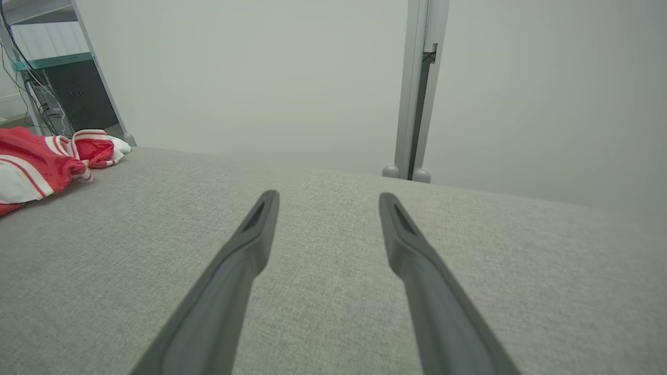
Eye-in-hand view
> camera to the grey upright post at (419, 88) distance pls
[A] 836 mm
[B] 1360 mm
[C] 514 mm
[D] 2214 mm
C
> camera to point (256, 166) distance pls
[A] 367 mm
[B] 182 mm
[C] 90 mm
A
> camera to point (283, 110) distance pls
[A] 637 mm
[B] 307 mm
A
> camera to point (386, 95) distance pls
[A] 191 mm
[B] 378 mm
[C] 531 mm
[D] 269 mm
C
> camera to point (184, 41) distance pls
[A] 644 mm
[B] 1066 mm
A
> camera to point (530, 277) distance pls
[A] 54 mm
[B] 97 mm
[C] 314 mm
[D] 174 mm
D
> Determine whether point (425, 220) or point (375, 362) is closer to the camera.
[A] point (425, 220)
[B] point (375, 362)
B
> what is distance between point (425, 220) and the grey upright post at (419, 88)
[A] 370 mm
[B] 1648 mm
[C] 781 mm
A
